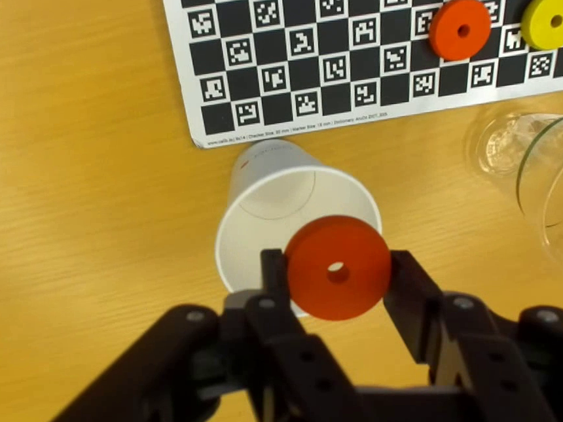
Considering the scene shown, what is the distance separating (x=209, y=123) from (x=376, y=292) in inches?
7.61

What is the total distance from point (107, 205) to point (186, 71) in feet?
0.373

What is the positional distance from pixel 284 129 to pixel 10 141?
0.607 feet

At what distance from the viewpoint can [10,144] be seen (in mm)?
312

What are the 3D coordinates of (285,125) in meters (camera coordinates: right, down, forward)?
(0.002, -0.059, 0.329)

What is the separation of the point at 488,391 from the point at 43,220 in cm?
32.6

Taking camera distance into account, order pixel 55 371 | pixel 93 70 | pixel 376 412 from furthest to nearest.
pixel 55 371
pixel 93 70
pixel 376 412

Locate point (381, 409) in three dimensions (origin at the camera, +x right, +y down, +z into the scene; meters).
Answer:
(0.019, 0.038, 0.092)

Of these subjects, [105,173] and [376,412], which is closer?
[376,412]

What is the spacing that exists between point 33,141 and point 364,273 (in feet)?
0.836

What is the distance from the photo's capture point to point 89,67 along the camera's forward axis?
30.1 cm

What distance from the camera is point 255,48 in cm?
30.2

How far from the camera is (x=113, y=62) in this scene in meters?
0.302

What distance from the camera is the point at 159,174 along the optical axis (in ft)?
1.105

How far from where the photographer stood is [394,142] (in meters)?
0.353

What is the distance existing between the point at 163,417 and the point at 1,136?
284mm

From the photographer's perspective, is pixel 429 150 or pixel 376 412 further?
pixel 429 150

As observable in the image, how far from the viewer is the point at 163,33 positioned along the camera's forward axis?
0.300 meters

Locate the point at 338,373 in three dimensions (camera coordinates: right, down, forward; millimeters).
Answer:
(11, 31, 92)

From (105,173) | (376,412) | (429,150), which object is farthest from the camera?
(429,150)

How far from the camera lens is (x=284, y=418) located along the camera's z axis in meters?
0.089

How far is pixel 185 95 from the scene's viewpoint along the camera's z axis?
0.309 metres

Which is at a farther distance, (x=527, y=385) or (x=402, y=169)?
(x=402, y=169)
